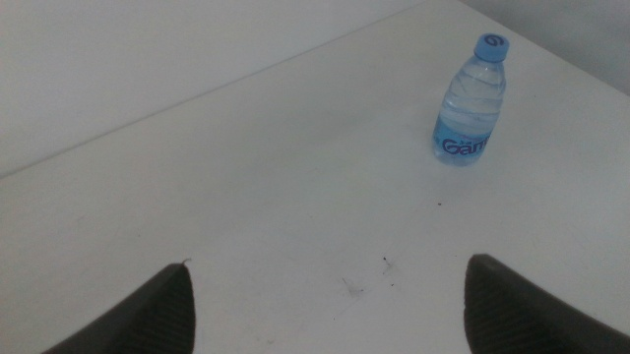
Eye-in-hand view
(1) What width must the gripper clear to close on the bottle? Tell me briefly.
Solution: 5.9 centimetres
(2) The bottle — how long is it? Answer in a sentence.
Solution: It measures roughly 16.1 centimetres.
